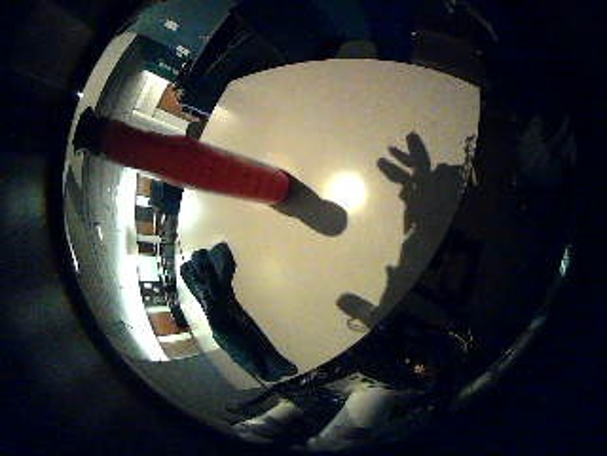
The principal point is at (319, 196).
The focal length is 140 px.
What is the distance between the camera and the spot at pixel x=241, y=190, in centimeters?
12.4 cm
Compare the spot at pixel x=331, y=308 with the spot at pixel x=291, y=272: which one is closer to the camera?
The spot at pixel x=331, y=308
What's the z-distance of the spot at pixel x=355, y=314 from the camera, in centimeters?
12.7 cm
The spot at pixel x=274, y=88 — depth, in centimeters?
27.0 cm
Which is the more faraway one, the spot at pixel x=355, y=75 or the spot at pixel x=207, y=285?
The spot at pixel x=207, y=285
What's the spatial distance between the spot at pixel x=291, y=272 and the spot at pixel x=355, y=314, in centimeters?
9.7 cm
How far does the spot at pixel x=274, y=88 sit from the spot at pixel x=241, y=190, in centimeters?
27.6 cm
